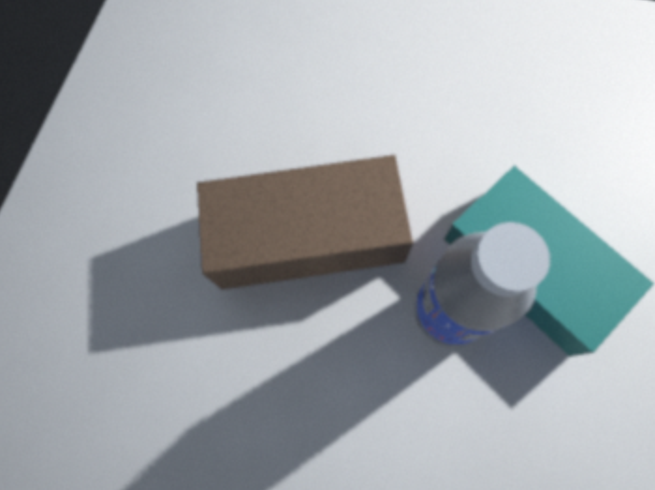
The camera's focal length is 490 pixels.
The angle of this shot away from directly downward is 17°.
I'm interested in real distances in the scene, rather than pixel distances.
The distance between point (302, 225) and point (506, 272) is 14 cm.
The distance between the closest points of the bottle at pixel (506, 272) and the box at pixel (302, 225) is 2 cm.
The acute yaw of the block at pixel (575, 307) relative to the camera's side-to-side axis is 47°.
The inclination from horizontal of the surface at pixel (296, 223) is 0°.
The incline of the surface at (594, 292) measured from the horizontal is 0°.
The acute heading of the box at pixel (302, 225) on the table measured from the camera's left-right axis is 8°.
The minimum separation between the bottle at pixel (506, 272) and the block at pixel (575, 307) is 1 cm.
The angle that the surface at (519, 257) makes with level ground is 0°.
